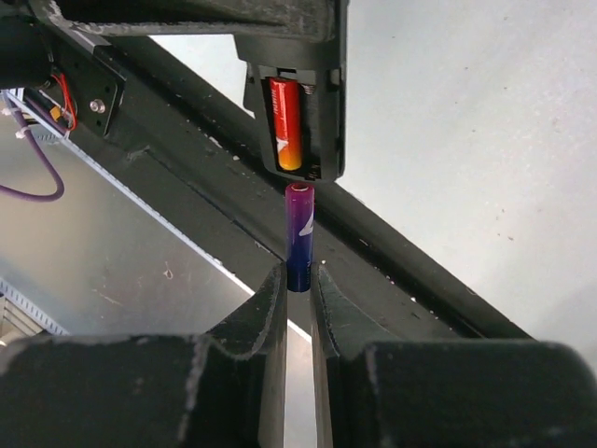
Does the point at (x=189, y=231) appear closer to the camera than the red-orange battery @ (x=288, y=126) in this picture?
No.

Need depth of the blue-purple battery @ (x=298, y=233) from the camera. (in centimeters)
13.4 centimeters.

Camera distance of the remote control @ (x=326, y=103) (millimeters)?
133 millimeters.

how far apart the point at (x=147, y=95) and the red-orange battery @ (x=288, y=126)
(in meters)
0.264 meters.

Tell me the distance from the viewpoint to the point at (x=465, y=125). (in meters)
0.264 meters.

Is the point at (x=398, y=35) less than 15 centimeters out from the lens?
No.

